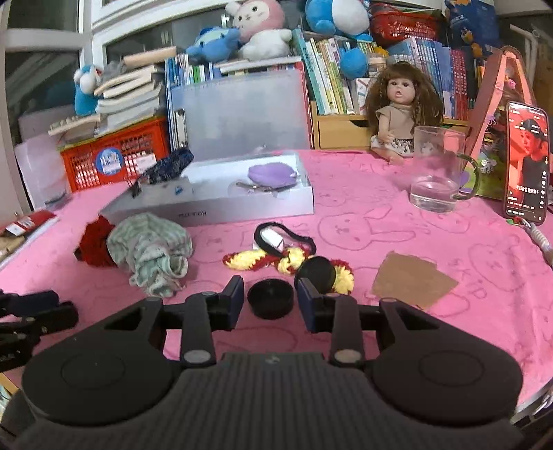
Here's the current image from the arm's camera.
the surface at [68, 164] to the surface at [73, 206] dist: 23.5 cm
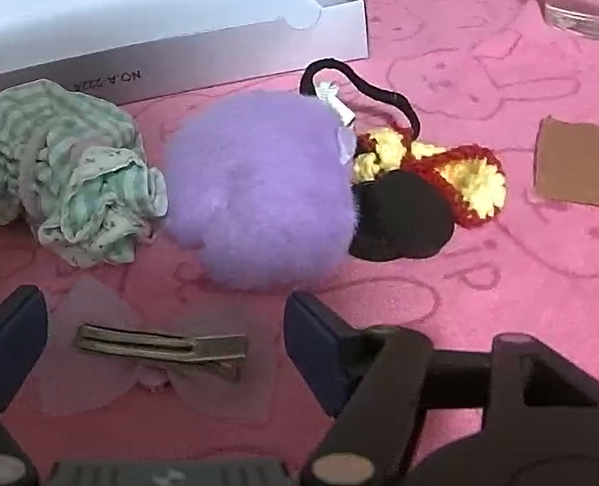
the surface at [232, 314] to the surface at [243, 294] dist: 1.0 cm
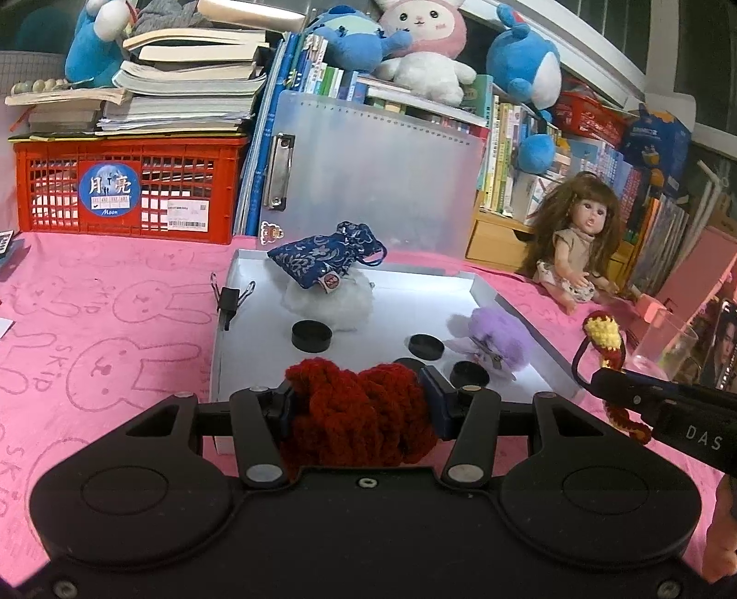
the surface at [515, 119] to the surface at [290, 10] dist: 43.6 cm
